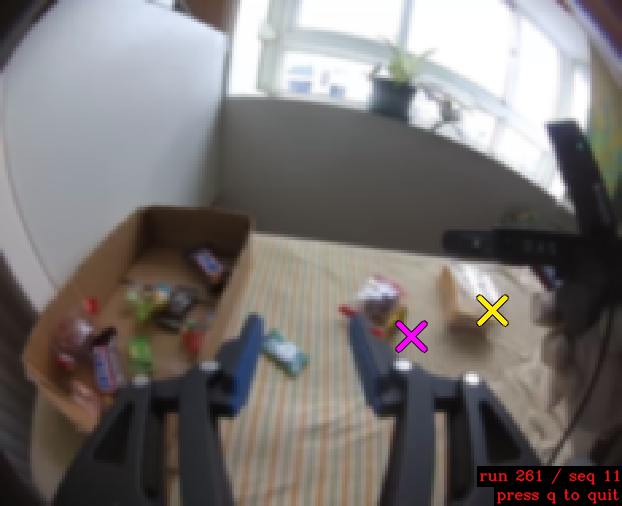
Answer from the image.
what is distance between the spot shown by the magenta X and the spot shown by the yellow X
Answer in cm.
About 11 centimetres
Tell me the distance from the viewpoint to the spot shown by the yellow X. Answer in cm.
About 22 centimetres
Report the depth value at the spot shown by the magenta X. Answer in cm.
About 24 centimetres
